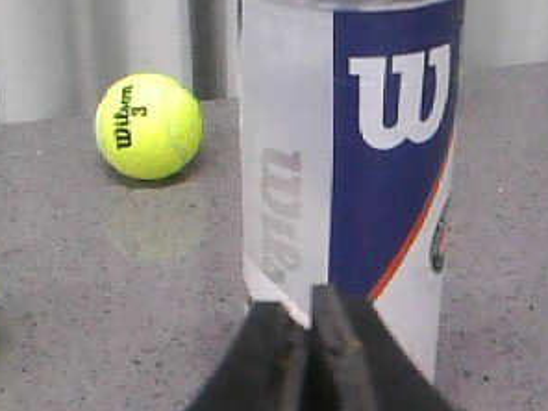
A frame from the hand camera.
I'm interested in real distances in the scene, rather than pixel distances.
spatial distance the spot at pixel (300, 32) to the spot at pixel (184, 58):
45.5 cm
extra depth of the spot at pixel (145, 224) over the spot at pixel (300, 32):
29.2 cm
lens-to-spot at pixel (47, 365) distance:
44.0 cm
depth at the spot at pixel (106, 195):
58.6 cm
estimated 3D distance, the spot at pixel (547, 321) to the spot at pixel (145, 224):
24.0 cm
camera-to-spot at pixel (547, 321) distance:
46.4 cm
